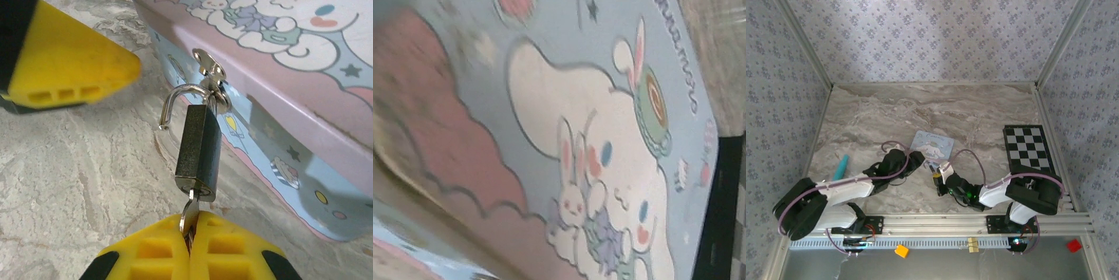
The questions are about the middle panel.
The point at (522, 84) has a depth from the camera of 93 millimeters.
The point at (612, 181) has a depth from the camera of 128 millimeters.
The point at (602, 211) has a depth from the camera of 122 millimeters.
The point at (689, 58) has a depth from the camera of 189 millimeters.
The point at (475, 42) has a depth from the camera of 83 millimeters.
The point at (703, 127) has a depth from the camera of 207 millimeters.
